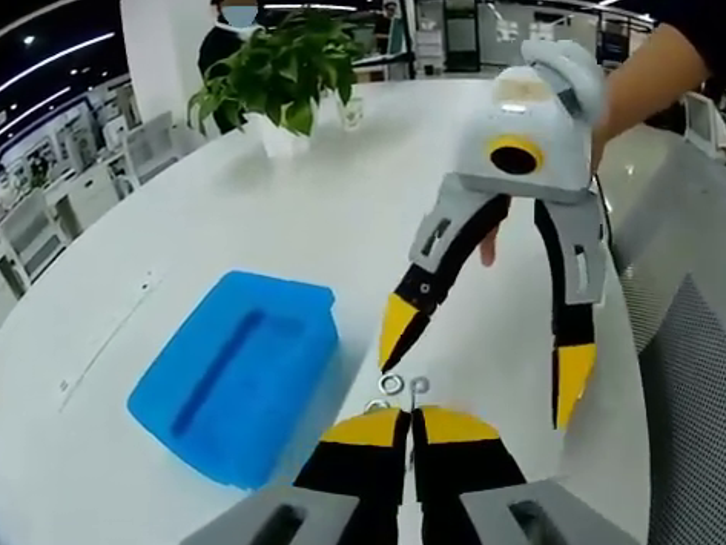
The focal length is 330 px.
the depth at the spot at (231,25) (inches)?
38.8 in
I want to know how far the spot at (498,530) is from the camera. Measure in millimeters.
41 mm
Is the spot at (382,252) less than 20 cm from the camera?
no
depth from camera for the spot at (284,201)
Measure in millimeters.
515 mm
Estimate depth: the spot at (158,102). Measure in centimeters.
244.1 cm
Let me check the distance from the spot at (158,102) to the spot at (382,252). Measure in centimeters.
339.5 cm
